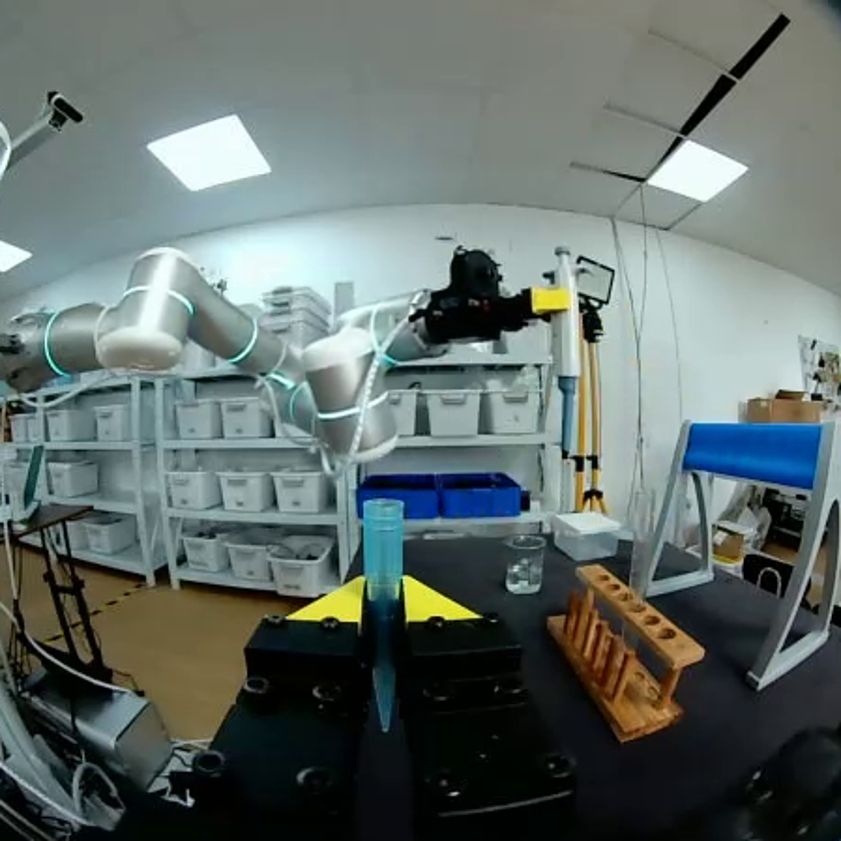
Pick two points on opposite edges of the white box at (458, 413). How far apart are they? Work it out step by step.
Actual span ≈ 24.4 cm
Edges: (429, 413), (478, 413)
Span in pixels = 478 - 429 = 49 px
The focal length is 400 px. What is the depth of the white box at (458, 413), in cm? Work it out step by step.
Depth = focal length * actual span / span in pixels = 400 * 24.4 / 49 = 199.2 cm
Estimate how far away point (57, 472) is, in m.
2.234
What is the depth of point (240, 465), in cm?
259.2
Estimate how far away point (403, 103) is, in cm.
148.4
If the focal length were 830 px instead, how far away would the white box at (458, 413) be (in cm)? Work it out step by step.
Depth = focal length * actual span / span in pixels = 830 * 24.4 / 49 = 413.3 cm
